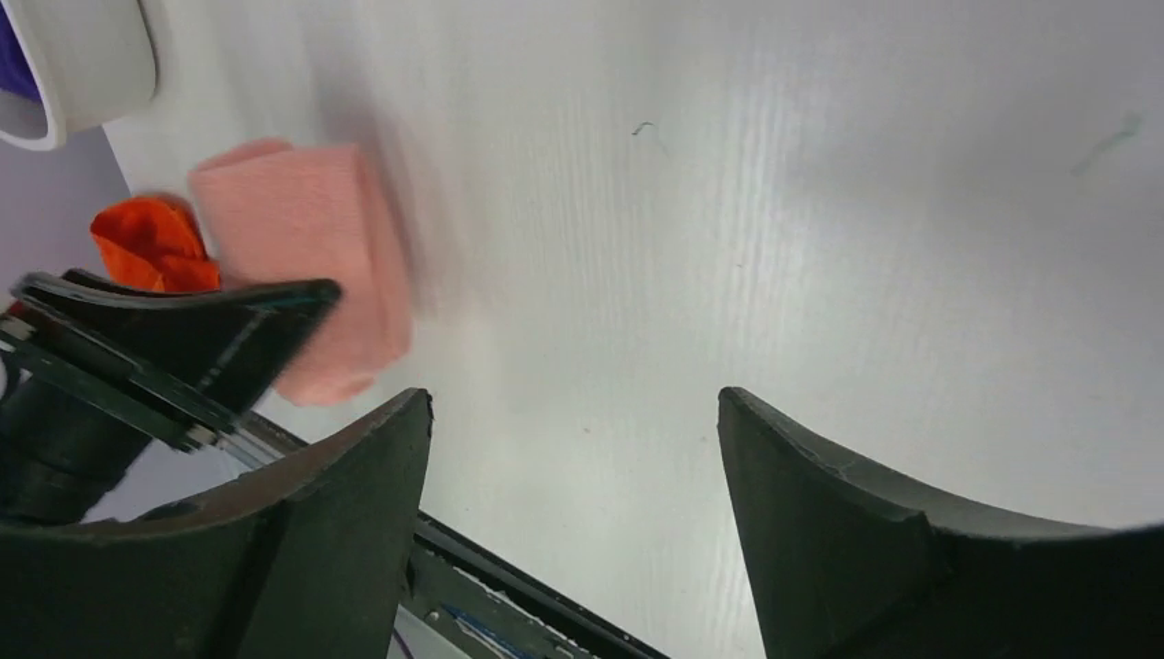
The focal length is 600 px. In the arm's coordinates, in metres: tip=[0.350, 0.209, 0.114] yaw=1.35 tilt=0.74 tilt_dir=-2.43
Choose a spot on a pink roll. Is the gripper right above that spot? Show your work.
Pink roll: at (309, 262)
Going straight down, the gripper lands at: (738, 272)
Error right in the image ≈ -0.197 m
Error up in the image ≈ -0.022 m
Image right, in the arm's axes = (cos(yaw), sin(yaw)) = (cos(1.35), sin(1.35)) = (0.219, 0.976)
Image up, in the arm's axes = (-sin(yaw), cos(yaw)) = (-0.976, 0.219)
Move = error right × image right + error up × image up = -0.197 × (0.219, 0.976) + (-0.022) × (-0.976, 0.219) = (-0.022, -0.197) m
Target = tip + move = (0.350, 0.209) + (-0.022, -0.197) = (0.328, 0.012) m
Distance to move = √((-0.022)² + (-0.197)²) = 0.198 m
Lined up (within 0.02 m)? 0.198 ≥ 0.02, so no
